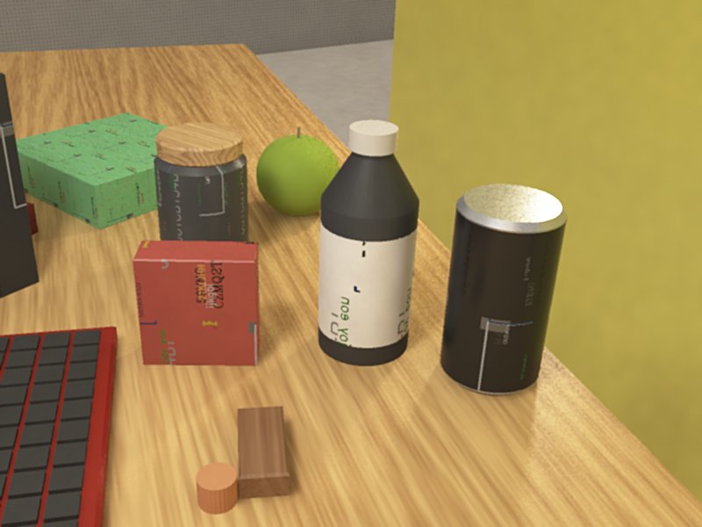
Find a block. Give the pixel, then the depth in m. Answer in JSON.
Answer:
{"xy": [262, 452], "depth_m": 0.425}

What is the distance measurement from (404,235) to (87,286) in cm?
26.6

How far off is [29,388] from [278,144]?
0.33 metres

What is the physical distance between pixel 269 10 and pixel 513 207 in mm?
3942

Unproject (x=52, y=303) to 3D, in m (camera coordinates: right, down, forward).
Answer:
(-0.222, 0.030, 0.585)

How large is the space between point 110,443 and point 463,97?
0.93 metres

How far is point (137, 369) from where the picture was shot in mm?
516

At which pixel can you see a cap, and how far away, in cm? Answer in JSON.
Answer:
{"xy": [217, 487], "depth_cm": 40.1}

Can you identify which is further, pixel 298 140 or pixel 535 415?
pixel 298 140

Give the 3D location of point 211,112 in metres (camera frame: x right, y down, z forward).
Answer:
(-0.179, -0.194, 1.016)

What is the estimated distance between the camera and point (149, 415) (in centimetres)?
47.5

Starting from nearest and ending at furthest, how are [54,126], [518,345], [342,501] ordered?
[342,501], [518,345], [54,126]

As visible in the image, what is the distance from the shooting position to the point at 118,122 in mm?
832

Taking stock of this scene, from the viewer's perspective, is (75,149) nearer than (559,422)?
No

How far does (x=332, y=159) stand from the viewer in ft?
2.35

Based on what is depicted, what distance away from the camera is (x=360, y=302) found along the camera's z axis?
0.51 metres

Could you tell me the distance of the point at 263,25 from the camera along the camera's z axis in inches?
164.07

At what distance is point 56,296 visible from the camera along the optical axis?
23.41 inches

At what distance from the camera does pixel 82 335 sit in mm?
518
